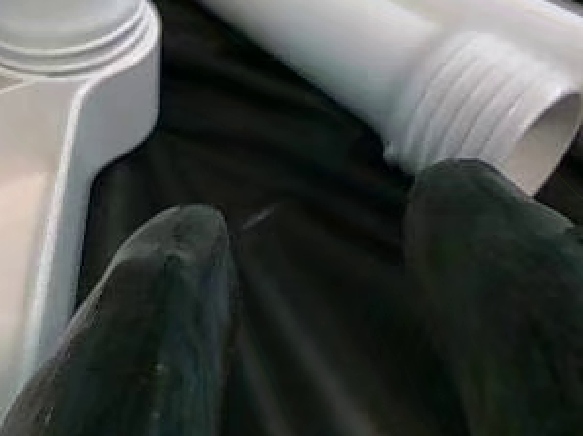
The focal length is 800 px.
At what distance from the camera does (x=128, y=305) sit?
7.2 centimetres

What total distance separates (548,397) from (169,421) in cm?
3.0

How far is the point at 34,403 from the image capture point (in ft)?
0.213

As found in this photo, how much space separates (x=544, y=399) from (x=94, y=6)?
0.521 ft

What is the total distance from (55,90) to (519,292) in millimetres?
149

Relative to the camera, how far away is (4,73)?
0.648 ft

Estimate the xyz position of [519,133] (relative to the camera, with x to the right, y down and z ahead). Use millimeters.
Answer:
(49, -18, 173)

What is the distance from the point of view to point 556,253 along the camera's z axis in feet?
0.246

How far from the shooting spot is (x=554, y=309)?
69 millimetres

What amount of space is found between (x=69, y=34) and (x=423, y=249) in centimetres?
13.2

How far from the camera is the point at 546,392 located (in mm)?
66

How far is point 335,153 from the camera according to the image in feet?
0.712

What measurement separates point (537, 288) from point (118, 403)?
37 mm

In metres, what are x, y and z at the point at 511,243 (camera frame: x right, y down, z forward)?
(0.021, 0.002, 0.077)

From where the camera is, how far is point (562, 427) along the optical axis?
64 millimetres

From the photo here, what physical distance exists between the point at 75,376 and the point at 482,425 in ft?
0.121

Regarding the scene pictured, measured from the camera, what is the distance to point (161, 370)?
6.6 cm

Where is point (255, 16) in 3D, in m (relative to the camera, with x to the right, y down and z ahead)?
(-0.011, -0.063, 0.243)
